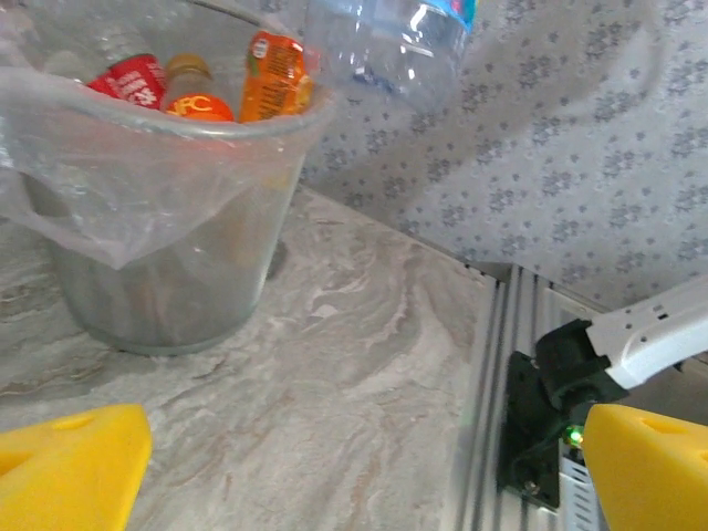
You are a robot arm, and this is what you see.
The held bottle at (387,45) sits 16.2 centimetres from the gripper's fingertips.
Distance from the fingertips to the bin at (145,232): 26.2 centimetres.
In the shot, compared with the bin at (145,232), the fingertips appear lower.
